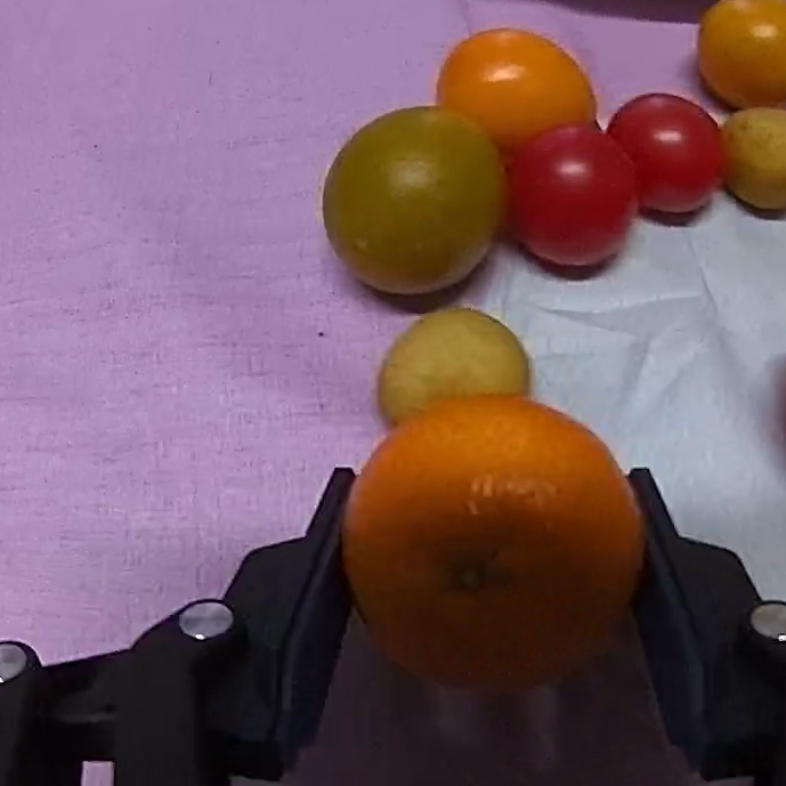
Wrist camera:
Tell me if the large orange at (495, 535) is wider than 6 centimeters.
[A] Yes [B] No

[B] No

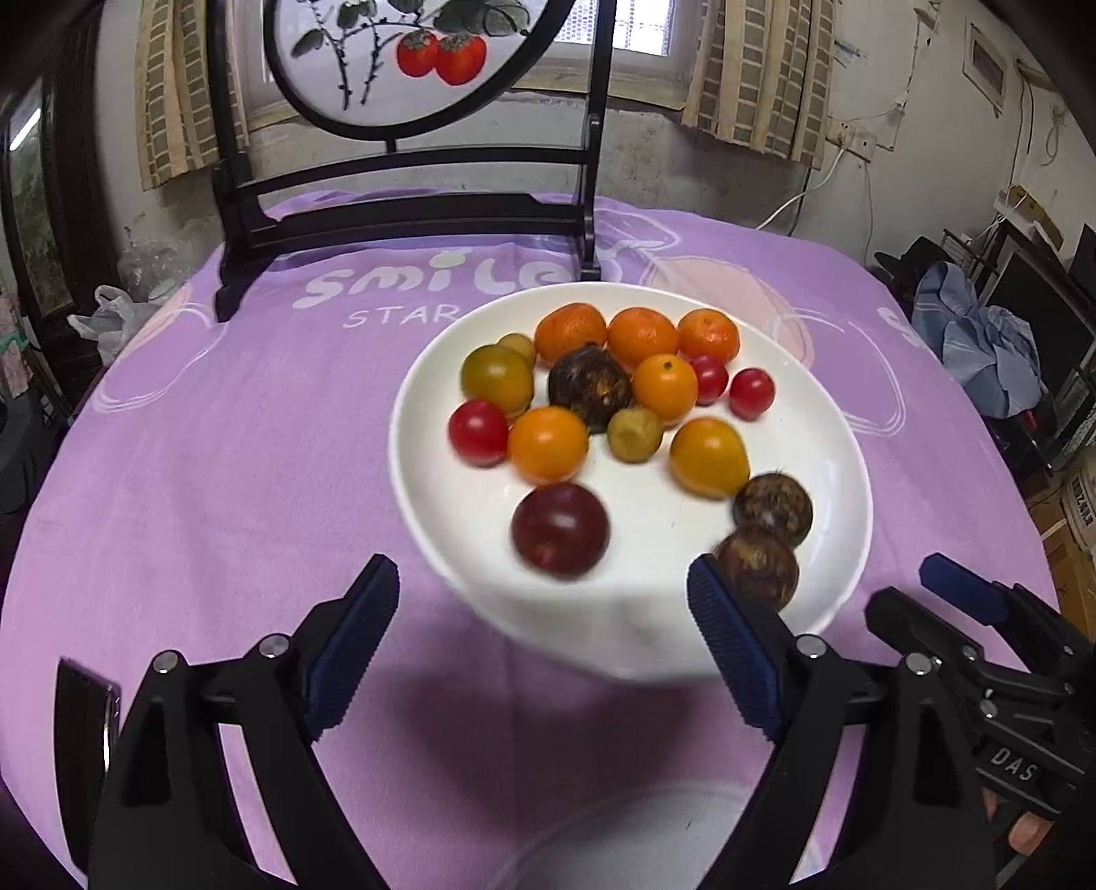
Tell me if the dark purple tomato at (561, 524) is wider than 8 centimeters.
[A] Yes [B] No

[B] No

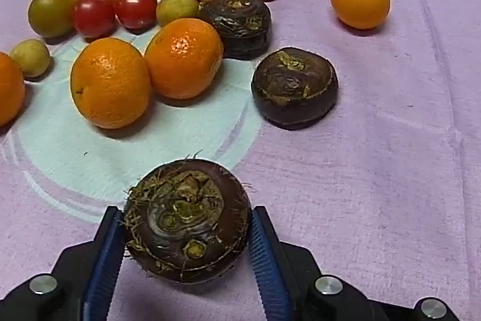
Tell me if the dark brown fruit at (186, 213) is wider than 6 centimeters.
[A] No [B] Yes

[A] No

